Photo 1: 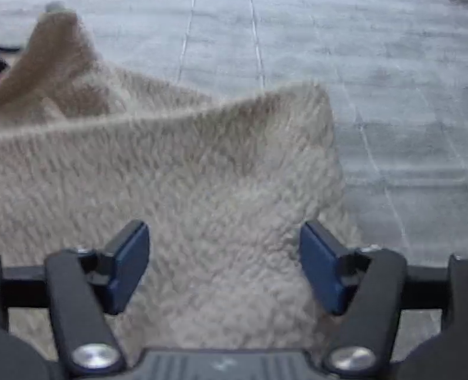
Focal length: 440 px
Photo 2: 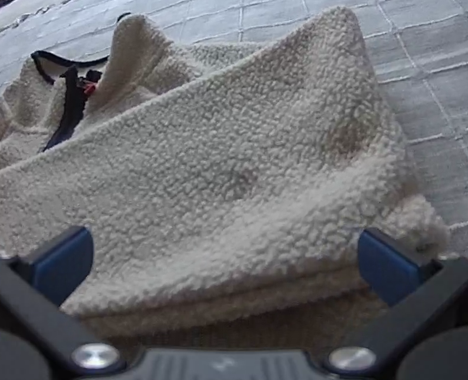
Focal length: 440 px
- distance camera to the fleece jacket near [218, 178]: 24.3 centimeters
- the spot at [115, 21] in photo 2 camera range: 55.8 centimeters
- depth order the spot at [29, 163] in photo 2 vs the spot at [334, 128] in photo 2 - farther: the spot at [29, 163] in photo 2
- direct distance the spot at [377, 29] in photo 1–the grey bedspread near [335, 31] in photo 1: 6.0 centimeters
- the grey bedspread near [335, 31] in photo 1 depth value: 44.5 centimeters
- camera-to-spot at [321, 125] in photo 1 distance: 21.8 centimeters
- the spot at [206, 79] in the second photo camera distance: 29.9 centimeters
